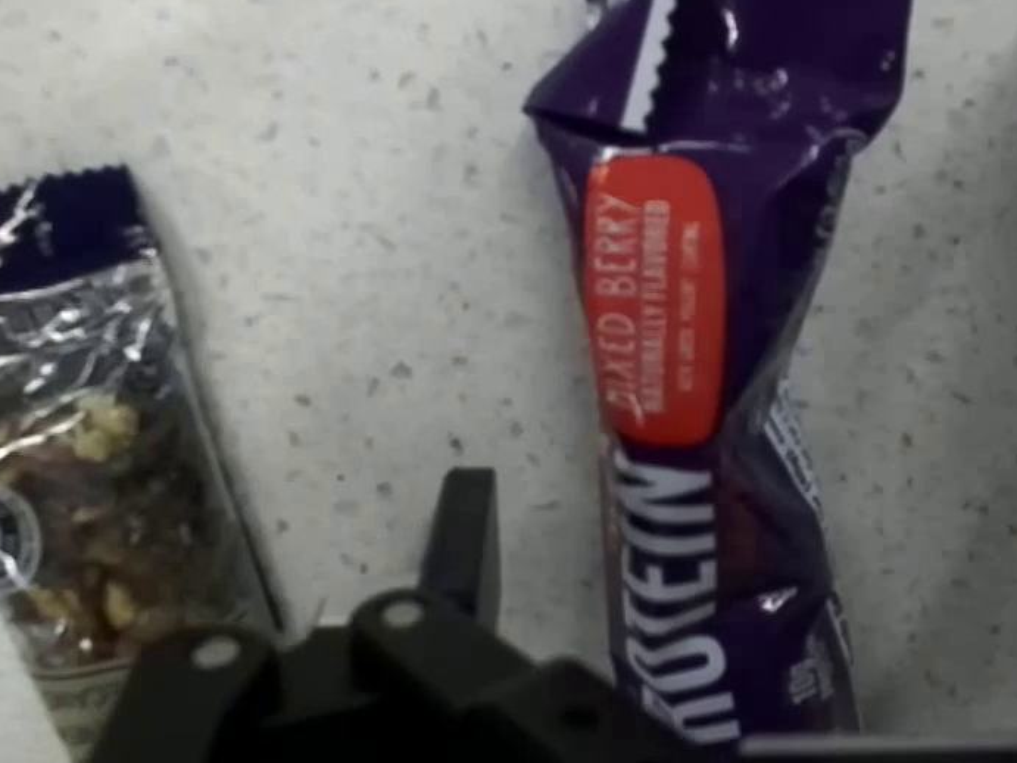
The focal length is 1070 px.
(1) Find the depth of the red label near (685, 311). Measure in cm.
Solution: 13.4 cm
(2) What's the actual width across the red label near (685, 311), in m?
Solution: 0.018 m
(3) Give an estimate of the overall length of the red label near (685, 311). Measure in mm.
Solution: 37 mm
